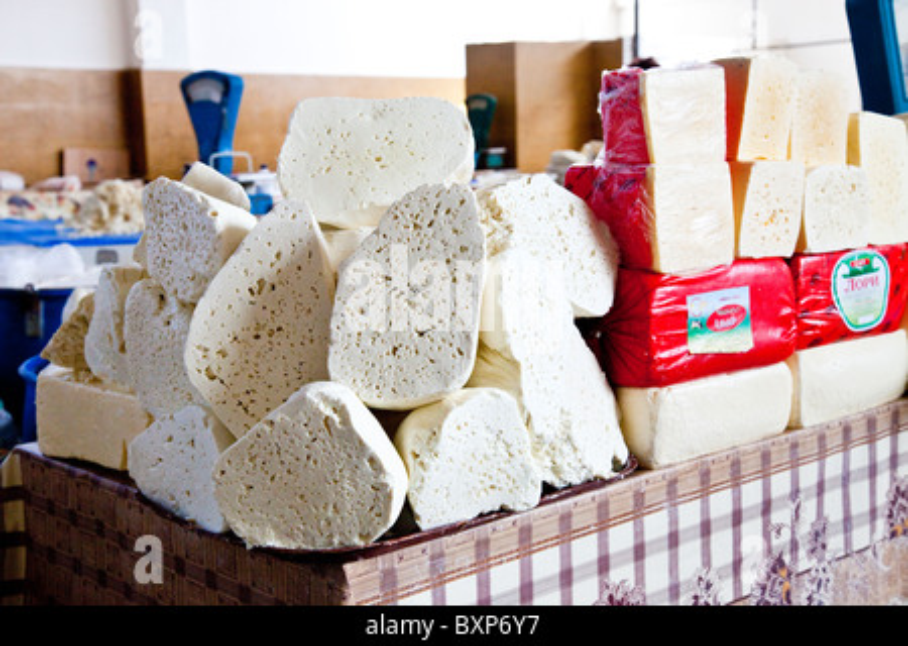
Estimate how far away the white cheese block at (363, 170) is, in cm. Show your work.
Edge pixels: (277, 164), (473, 161)
Real span ≈ 31.7 cm
Span in the image = √((473 - 277)² + (164 - 161)²) = 196 px
Focal length ≈ 1050 px
Depth = focal length × real span / span in the image = 1050 × 31.7 / 196 = 169.8 cm
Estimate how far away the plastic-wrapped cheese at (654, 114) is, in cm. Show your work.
Edge pixels: (598, 111), (726, 111)
Real span ≈ 21.8 cm
Span in the image = 726 - 598 = 128 px
Depth = focal length × real span / span in the image = 1050 × 21.8 / 128 = 178.8 cm
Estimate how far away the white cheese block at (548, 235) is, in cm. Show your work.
Edge pixels: (477, 192), (615, 292)
Real span ≈ 27.5 cm
Span in the image = √((615 - 477)² + (292 - 192)²) = 170 px
Depth = focal length × real span / span in the image = 1050 × 27.5 / 170 = 169.9 cm
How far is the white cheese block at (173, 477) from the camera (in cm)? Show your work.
Edge pixels: (196, 405), (196, 526)
Real span ≈ 18.5 cm
Span in the image = 526 - 405 = 121 px
Depth = focal length × real span / span in the image = 1050 × 18.5 / 121 = 160.5 cm
